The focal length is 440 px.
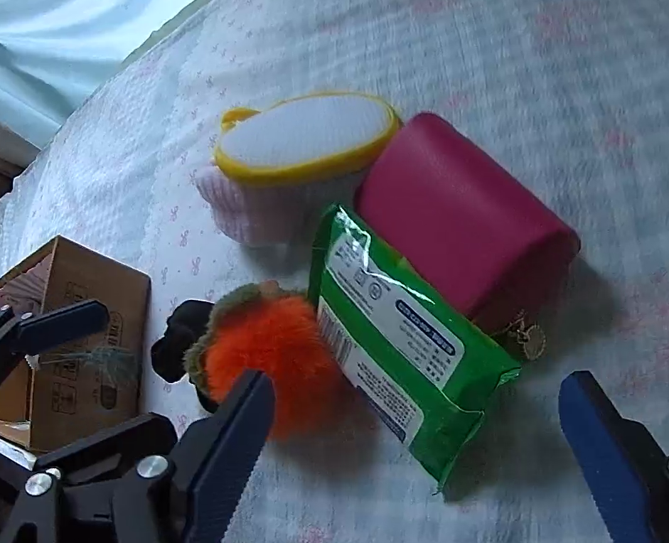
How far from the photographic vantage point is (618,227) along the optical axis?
164mm

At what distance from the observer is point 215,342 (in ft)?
0.704

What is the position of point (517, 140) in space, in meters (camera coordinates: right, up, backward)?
(0.095, 0.070, -0.208)

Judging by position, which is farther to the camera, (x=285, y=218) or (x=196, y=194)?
(x=196, y=194)

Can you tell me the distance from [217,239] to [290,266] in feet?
0.294

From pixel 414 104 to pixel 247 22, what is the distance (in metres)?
0.317

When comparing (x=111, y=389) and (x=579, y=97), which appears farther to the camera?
(x=111, y=389)

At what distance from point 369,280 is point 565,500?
123 mm

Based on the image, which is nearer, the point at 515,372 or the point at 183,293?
the point at 515,372

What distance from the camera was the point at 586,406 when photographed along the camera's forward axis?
9.1 cm

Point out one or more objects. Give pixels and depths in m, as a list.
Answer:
- green wipes pack (407, 338): 0.163 m
- cardboard box (72, 338): 0.206 m
- magenta pouch (463, 225): 0.167 m
- black scrunchie (178, 338): 0.254 m
- green fuzzy collar (227, 309): 0.216 m

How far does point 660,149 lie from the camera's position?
0.523 ft

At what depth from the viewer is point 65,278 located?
303mm

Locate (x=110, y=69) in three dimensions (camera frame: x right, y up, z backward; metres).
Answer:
(-0.682, 0.571, -1.059)

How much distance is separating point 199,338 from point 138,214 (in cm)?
27.0

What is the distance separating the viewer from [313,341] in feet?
0.651

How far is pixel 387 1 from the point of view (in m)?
0.319

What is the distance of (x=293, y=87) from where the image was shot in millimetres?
344
